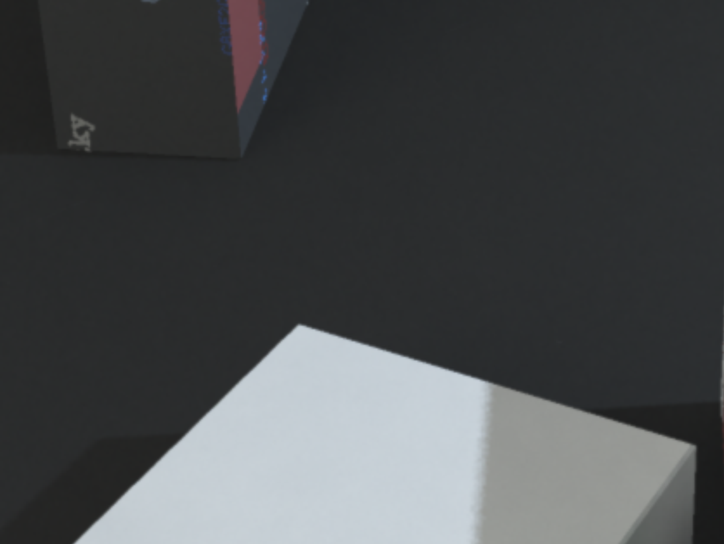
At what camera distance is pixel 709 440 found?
1.828 feet

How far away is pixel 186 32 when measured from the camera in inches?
25.74

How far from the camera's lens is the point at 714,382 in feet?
1.891

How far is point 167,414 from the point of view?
1.889 ft

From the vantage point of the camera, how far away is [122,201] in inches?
25.95

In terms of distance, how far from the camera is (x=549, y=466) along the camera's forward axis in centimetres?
50.3

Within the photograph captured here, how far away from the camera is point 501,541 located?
48.3cm
